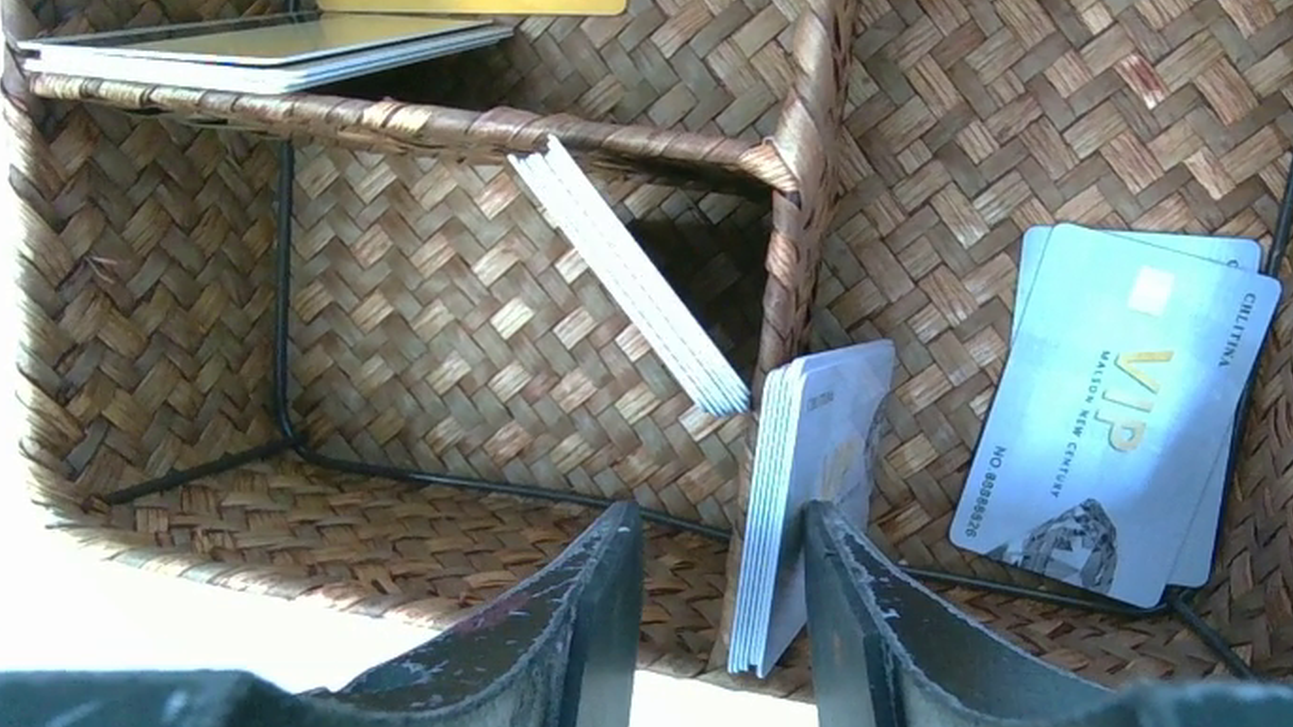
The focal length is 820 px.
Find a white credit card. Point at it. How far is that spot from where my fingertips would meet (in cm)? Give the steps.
Where the fingertips would meet: pixel (723, 515), depth ≈ 14.9 cm
White credit card: pixel (1146, 321), depth ≈ 19.5 cm
Ahead = object depth - fingertip depth = 19.5 - 14.9 = 4.6 cm
Right of the fingertips ≈ 10.0 cm
Down from the fingertips ≈ -4.0 cm
Total distance = √(ahead² + right² + down²) = √(4.6² + 10.0² + (-4.0)²) = 11.7 cm
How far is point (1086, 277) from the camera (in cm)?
19.7
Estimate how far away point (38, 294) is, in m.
0.162
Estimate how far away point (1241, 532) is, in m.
0.181
